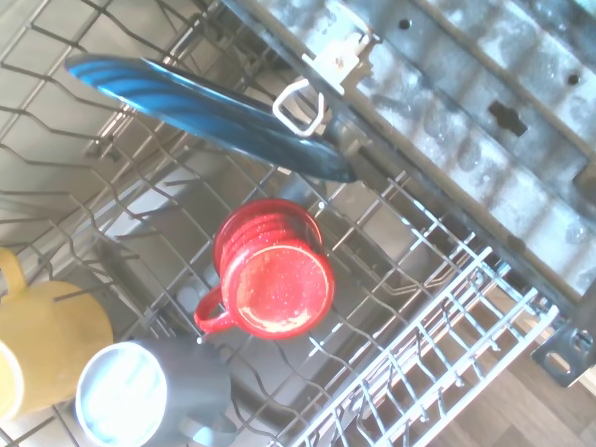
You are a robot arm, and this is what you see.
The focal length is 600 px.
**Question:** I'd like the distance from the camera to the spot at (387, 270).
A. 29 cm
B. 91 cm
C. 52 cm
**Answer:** C

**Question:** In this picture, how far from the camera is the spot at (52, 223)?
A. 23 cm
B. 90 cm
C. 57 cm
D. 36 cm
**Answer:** C

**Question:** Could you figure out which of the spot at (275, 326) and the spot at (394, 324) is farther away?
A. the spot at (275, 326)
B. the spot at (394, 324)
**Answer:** B

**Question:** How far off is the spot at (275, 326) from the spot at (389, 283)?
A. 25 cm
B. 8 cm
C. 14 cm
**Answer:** C

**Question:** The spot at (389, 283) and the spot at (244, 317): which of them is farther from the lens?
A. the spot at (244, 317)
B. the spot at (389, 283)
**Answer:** B

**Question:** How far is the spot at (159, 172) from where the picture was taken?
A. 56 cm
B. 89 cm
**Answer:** A

